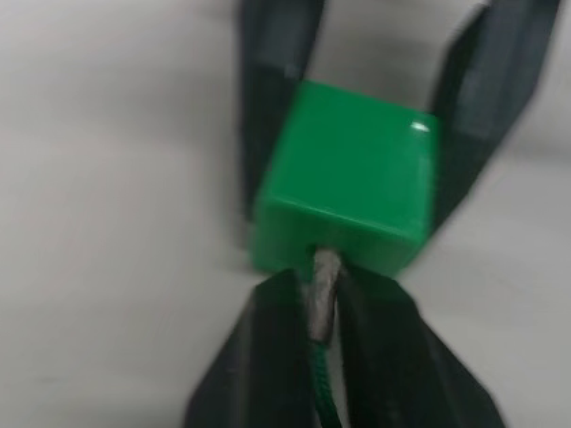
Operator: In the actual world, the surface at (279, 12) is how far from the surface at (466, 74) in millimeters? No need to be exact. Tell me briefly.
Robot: Approximately 38 mm.
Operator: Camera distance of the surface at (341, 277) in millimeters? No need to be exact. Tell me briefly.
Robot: Depth: 84 mm.
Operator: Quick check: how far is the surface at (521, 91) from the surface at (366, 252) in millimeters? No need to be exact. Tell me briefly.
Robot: 40 mm or so.
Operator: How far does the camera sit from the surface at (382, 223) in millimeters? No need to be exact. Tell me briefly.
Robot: Approximately 95 mm.
